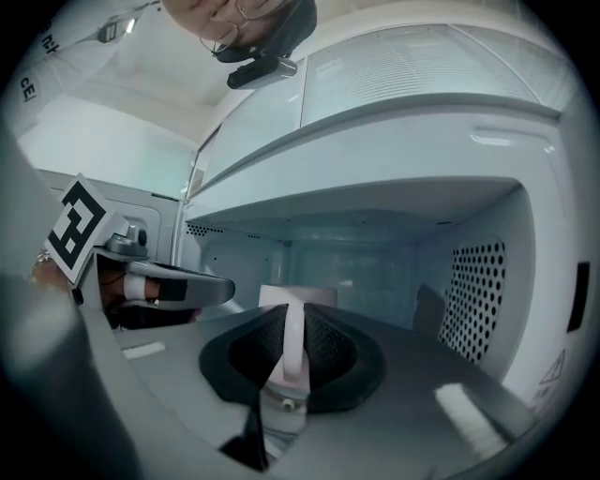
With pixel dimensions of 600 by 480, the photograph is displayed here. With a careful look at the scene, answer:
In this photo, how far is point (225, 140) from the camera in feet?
3.937

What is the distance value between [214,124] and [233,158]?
1.565 m

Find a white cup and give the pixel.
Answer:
(297, 295)

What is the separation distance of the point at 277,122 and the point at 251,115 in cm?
51.1

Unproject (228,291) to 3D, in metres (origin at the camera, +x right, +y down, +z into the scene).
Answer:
(-0.072, 0.053, 0.128)

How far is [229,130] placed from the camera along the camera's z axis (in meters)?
1.203

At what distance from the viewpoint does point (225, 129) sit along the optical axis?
1.294 meters

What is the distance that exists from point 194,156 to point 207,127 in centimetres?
57.5

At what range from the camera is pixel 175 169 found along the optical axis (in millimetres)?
1758

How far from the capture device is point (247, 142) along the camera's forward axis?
0.894 metres

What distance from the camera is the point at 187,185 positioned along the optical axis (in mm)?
1949

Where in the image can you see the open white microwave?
[468, 187]

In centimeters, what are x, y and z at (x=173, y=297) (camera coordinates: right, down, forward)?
(-9.4, 4.5, 8.0)

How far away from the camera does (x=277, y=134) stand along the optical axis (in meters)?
0.689

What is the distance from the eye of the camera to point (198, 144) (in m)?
1.978

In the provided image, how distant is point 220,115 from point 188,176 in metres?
1.133
